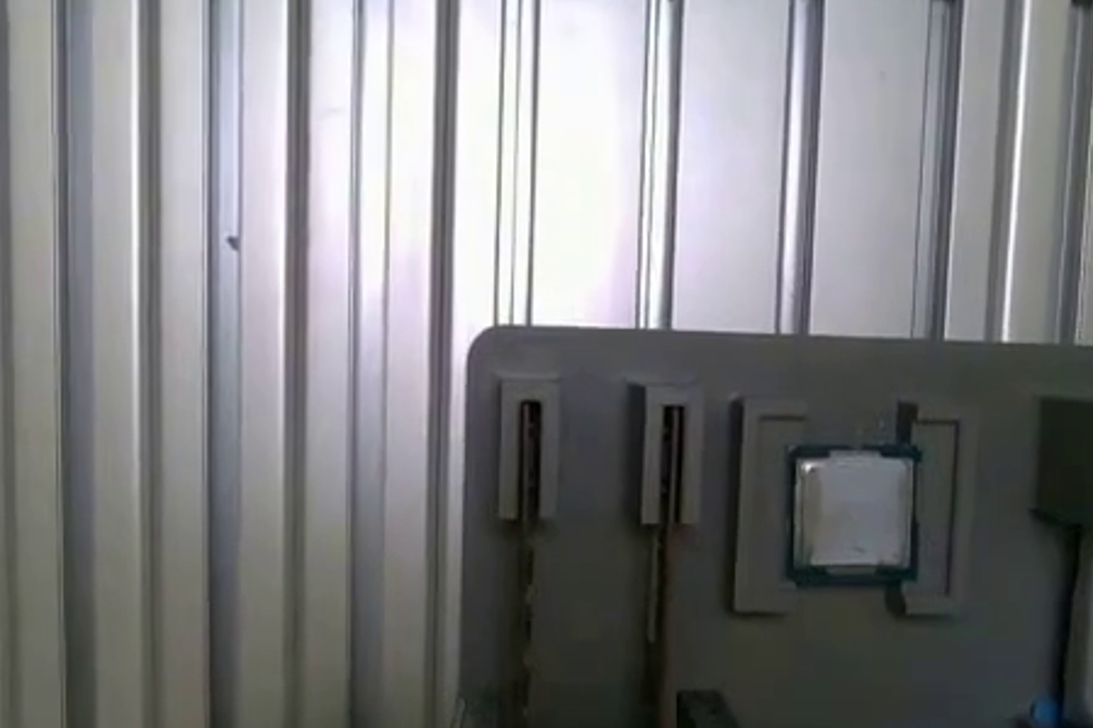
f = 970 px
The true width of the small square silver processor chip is three centimetres.
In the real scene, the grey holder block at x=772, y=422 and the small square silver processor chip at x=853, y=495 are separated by three centimetres, point to point.
